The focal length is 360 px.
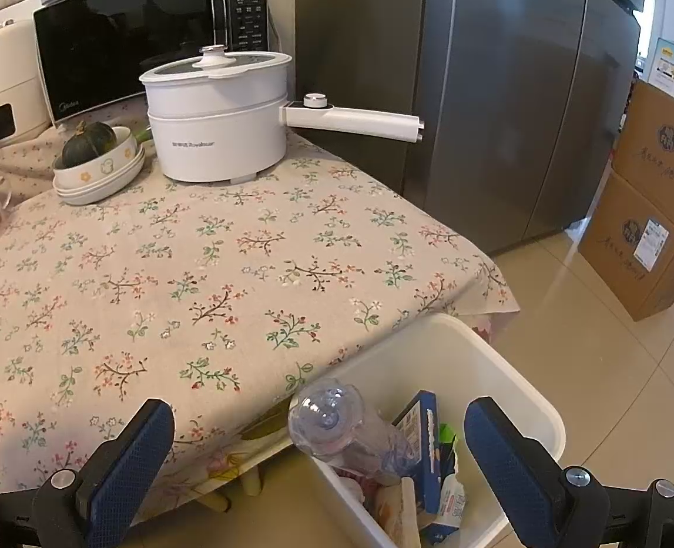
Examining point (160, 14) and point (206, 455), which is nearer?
point (206, 455)

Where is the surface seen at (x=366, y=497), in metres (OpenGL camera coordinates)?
(0.042, -0.286, -0.401)

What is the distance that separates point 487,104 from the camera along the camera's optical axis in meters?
0.553

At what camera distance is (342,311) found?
0.333 meters

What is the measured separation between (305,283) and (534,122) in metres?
0.630

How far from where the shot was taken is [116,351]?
284 millimetres

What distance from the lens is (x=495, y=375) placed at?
0.362 meters

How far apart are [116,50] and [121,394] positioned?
604 mm

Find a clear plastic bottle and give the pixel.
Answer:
(341, 424)

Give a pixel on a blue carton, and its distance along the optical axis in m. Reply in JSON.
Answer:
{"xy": [427, 450], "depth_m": 0.381}

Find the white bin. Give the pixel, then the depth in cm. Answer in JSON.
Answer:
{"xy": [523, 415], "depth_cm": 33.8}

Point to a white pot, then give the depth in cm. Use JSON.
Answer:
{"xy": [217, 120], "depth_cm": 43.9}

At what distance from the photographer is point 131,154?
497mm

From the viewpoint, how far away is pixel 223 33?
55.3cm

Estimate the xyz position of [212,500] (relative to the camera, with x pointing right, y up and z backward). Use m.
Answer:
(-0.178, -0.324, -0.424)

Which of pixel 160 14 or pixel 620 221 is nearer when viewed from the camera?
pixel 160 14

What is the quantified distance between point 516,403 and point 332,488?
21.9 centimetres

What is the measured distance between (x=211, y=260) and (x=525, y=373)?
0.630 meters

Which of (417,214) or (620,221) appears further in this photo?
(620,221)

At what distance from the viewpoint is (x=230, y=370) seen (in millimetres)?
278

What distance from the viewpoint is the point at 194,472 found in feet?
0.989
